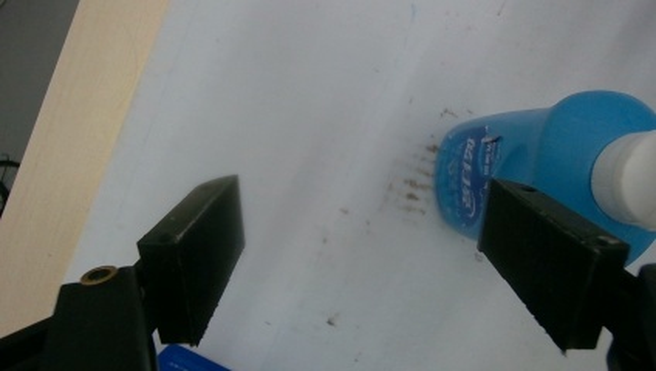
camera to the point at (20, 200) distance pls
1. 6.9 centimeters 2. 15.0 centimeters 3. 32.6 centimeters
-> 3. 32.6 centimeters
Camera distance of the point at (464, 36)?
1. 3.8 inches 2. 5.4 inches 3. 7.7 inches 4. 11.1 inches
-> 4. 11.1 inches
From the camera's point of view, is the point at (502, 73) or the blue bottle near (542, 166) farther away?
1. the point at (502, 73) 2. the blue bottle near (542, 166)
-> 1. the point at (502, 73)
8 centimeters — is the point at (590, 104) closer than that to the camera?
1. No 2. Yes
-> 1. No
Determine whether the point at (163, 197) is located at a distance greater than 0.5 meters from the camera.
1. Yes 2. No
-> 2. No
